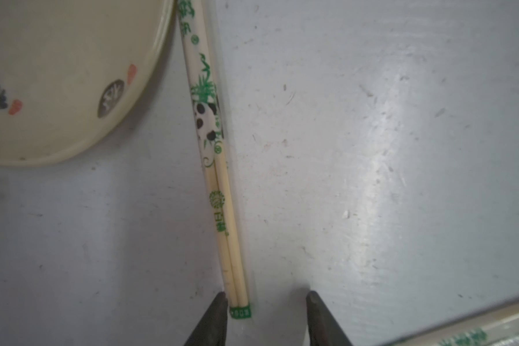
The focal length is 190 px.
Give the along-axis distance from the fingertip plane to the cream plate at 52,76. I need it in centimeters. About 4.4 centimeters.
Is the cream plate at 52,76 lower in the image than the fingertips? No.
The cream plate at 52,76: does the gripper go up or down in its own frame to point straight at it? Up.
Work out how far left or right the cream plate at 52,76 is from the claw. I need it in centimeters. Left: 9.8 centimeters.
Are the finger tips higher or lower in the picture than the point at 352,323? Higher.
